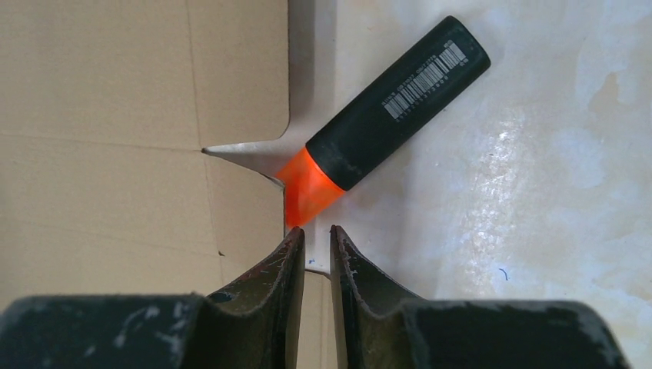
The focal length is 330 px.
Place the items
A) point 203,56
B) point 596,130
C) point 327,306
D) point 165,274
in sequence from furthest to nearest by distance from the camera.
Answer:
point 165,274
point 327,306
point 203,56
point 596,130

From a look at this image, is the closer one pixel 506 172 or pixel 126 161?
pixel 506 172

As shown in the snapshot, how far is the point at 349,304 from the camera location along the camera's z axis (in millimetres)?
70

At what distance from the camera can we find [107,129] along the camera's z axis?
0.600 ft

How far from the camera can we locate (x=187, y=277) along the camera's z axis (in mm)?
202

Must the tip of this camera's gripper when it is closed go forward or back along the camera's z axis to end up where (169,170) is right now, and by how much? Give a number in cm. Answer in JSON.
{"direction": "forward", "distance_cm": 3.2}

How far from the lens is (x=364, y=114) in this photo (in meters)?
0.130

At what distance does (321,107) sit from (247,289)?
0.302 ft

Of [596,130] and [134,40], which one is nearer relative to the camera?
[596,130]

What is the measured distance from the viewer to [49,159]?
7.95 inches

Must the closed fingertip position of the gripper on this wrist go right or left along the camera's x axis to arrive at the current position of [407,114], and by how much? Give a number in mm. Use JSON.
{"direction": "right", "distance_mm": 35}

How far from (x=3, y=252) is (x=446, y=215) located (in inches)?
12.21

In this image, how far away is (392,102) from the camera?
126 mm

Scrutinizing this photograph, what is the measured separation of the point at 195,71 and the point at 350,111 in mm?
81

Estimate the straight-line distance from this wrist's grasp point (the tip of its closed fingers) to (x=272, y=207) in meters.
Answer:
0.027

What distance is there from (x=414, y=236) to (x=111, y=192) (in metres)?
0.175

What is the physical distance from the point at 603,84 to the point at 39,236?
1.066ft

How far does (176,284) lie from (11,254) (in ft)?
0.467

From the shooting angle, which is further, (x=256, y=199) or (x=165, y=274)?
(x=165, y=274)

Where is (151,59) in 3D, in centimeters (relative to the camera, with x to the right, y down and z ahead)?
(-8.7, -6.3, 16.3)

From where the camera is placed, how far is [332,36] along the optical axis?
0.449ft

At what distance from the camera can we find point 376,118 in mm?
129

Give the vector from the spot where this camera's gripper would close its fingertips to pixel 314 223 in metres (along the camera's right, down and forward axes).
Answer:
(-0.002, -0.002, 0.017)

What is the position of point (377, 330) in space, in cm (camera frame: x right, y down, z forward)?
(0.7, 1.9, 4.4)

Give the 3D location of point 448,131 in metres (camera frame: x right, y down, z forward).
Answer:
(0.050, -0.023, 0.136)

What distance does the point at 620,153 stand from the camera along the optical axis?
0.123m

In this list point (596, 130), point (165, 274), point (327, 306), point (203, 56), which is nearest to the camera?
point (596, 130)
